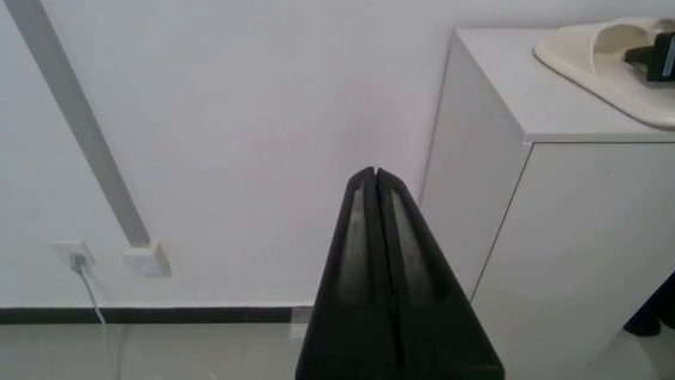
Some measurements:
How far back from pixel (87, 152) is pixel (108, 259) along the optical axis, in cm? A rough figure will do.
24 cm
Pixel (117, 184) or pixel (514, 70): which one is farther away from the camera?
pixel (117, 184)
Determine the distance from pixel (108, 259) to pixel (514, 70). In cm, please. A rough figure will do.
95 cm
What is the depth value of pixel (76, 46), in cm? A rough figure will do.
61 cm
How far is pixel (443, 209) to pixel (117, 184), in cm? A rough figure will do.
62 cm
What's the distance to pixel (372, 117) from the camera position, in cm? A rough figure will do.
70 cm
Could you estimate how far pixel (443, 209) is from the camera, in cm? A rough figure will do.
65 cm
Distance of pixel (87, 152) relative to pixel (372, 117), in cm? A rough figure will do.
51 cm
